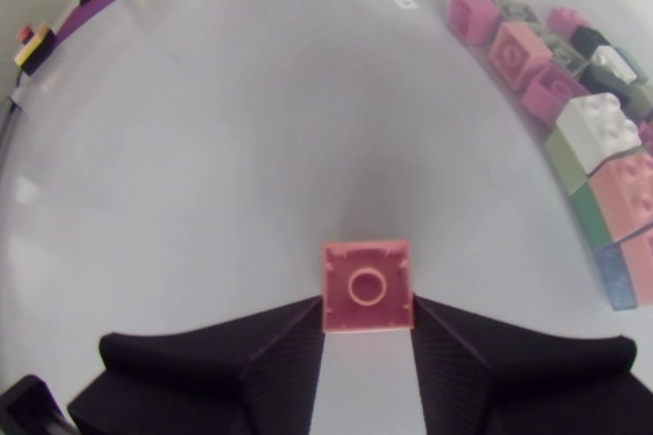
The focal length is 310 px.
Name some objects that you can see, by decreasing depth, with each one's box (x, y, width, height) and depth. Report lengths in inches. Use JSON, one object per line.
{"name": "green toy brick", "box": [544, 129, 42, 65], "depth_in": 5.2}
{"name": "green toy brick", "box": [570, 184, 42, 66], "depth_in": 4.9}
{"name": "blue toy brick", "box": [595, 245, 42, 65], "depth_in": 4.3}
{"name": "white toy brick", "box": [555, 94, 86, 80], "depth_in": 4.1}

